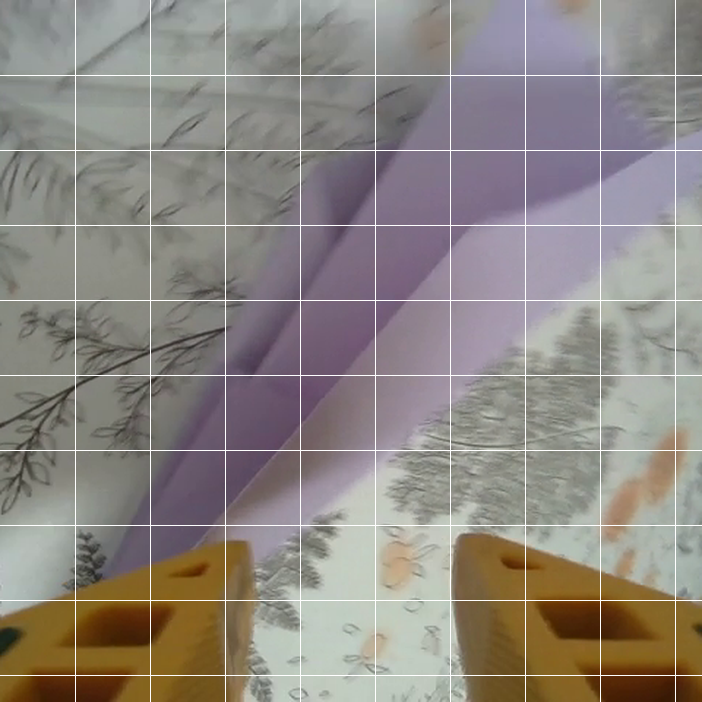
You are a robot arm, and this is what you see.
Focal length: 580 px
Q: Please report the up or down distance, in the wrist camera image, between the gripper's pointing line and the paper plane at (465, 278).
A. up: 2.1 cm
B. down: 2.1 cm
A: A
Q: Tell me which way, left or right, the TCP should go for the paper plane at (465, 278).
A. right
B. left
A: A
